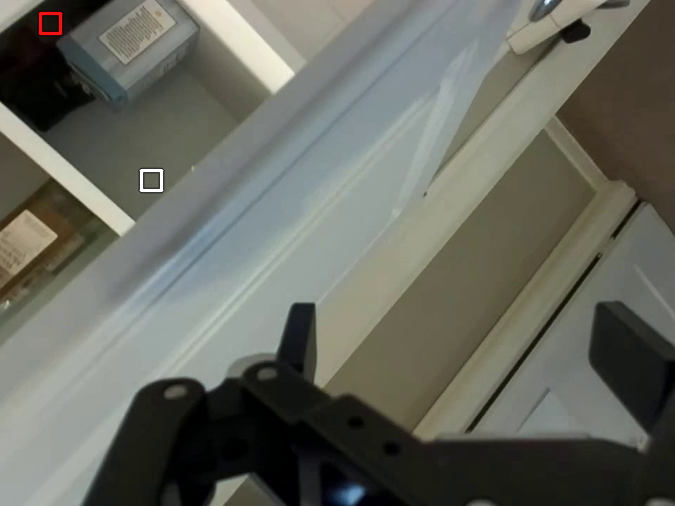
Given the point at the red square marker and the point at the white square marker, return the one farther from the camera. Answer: It's the point at the white square marker.
